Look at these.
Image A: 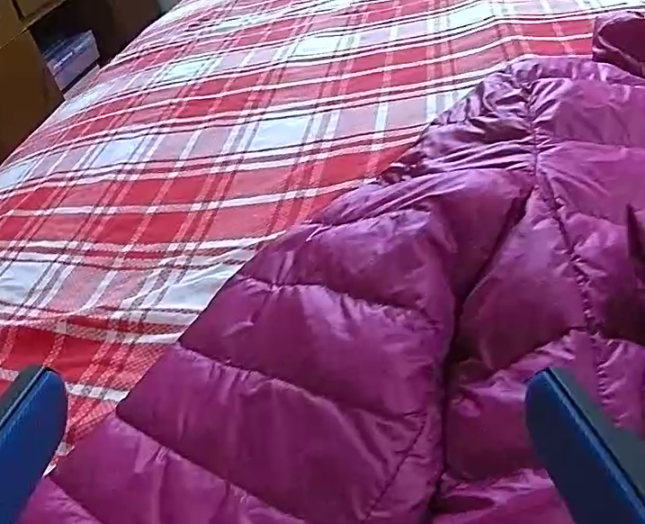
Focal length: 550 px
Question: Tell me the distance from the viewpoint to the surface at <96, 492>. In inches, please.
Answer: The camera is 8.4 in from the surface at <96, 492>.

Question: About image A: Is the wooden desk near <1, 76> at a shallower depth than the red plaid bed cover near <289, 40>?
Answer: No.

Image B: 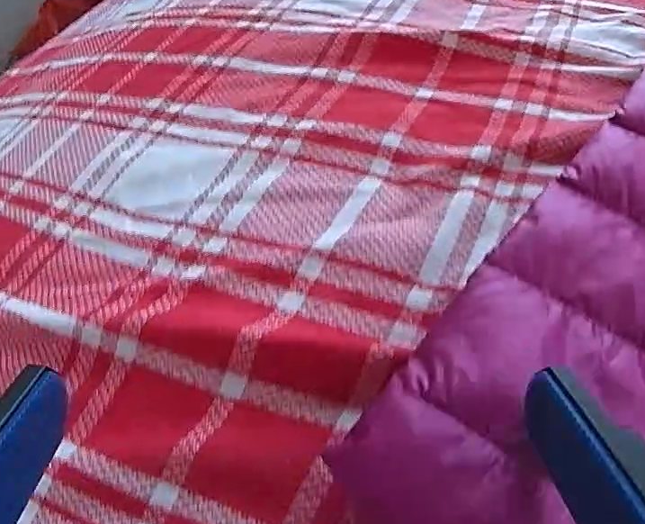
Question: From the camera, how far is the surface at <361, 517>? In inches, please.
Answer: About 4.8 in from the camera.

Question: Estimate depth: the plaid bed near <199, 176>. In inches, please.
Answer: Somewhere near 9.0 in.

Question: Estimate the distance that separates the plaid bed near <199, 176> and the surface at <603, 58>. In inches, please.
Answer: Straight line: 8.0 in.

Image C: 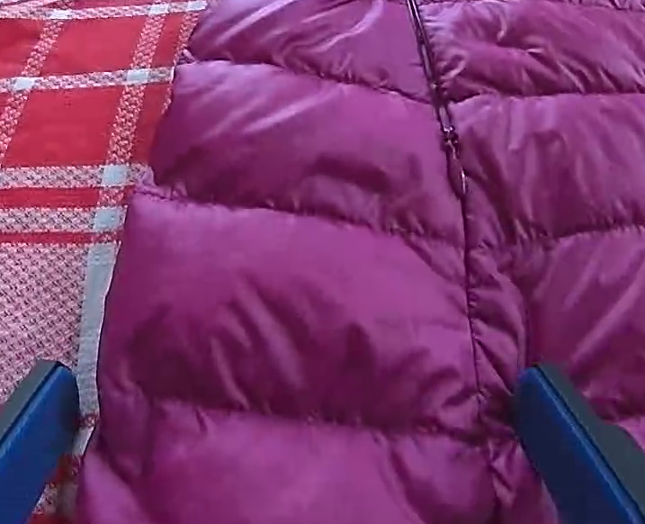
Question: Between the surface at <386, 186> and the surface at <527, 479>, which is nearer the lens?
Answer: It's the surface at <527, 479>.

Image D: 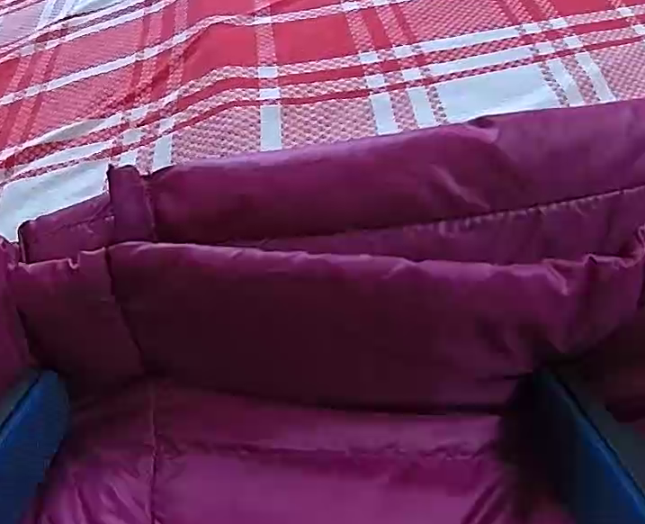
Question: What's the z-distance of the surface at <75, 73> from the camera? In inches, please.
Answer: Depth: 8.5 in.

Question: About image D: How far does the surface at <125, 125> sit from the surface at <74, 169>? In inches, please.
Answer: Close to 1.0 in.

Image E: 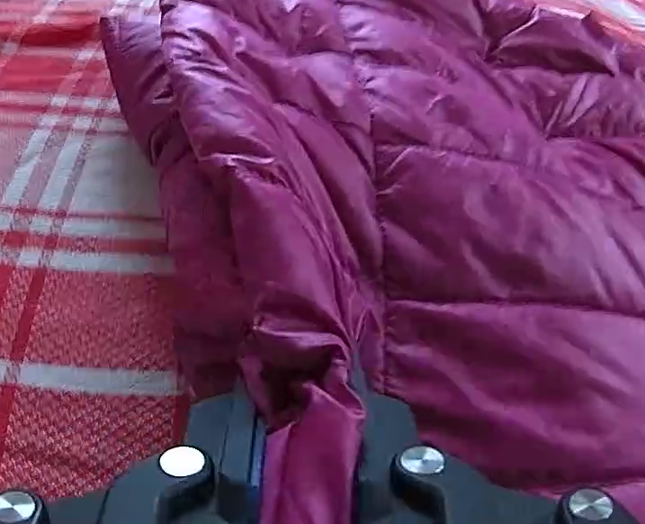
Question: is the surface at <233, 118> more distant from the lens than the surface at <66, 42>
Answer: No.

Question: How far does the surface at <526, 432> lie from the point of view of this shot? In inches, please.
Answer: The surface at <526, 432> sits about 5.1 in away.

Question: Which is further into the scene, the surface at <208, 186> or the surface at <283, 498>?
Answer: The surface at <208, 186> is further.

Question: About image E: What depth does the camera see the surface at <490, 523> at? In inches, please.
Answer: 2.6 in from the camera.

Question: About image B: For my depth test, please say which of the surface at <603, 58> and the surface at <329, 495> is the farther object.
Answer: The surface at <603, 58>, by depth.

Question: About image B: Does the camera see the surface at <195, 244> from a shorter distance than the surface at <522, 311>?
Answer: No.

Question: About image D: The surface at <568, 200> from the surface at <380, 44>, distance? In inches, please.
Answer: Close to 5.2 in.

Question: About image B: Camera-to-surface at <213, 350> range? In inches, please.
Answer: About 6.8 in from the camera.

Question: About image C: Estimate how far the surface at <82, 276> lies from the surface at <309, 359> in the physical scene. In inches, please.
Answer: It comes to 2.4 in.

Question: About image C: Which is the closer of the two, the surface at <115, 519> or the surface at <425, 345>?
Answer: The closer one is the surface at <115, 519>.

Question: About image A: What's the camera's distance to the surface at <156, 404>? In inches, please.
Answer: It's roughly 9.5 in from the lens.

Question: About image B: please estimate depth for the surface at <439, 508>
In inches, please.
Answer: It's 4.4 in away.

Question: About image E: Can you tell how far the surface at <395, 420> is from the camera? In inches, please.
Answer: Maybe 3.8 in.

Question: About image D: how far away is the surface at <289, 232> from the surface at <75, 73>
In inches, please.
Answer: Roughly 6.9 in in a straight line.

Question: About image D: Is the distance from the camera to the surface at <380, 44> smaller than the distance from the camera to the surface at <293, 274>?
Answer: No.

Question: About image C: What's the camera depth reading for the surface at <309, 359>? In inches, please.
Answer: Roughly 4.2 in from the viewpoint.

